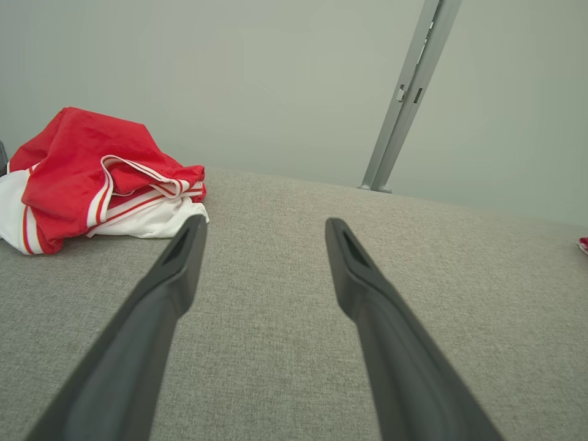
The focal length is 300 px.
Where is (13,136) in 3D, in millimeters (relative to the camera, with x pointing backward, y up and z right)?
(-591, 193, -647)

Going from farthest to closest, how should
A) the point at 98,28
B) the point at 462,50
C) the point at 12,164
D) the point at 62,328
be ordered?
the point at 462,50
the point at 98,28
the point at 12,164
the point at 62,328

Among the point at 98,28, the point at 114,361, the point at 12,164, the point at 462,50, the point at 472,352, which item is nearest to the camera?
the point at 114,361

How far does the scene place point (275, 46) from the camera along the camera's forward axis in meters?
0.56

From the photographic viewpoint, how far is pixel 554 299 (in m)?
0.33

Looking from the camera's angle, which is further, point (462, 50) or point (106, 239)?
point (462, 50)

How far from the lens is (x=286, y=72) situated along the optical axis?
0.59 meters

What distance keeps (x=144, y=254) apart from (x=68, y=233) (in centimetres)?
6.3

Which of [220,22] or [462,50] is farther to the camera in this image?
[462,50]

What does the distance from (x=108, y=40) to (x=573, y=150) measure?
1071 millimetres

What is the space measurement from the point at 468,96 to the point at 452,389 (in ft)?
2.60

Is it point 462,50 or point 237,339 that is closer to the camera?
point 237,339

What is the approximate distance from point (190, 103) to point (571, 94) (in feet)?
2.74

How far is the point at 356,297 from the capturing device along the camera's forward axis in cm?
8.7

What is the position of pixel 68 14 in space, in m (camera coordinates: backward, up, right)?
(-0.461, 0.372, -0.402)

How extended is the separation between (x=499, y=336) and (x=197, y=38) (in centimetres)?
60.9

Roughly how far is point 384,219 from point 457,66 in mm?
479

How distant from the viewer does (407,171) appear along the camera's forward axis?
0.80 metres

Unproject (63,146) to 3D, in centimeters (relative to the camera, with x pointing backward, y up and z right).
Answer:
(-29.5, 8.2, -25.5)

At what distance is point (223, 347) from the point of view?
205 millimetres

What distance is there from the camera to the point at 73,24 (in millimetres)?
469

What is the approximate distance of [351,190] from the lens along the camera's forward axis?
457mm

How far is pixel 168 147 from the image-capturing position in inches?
24.66
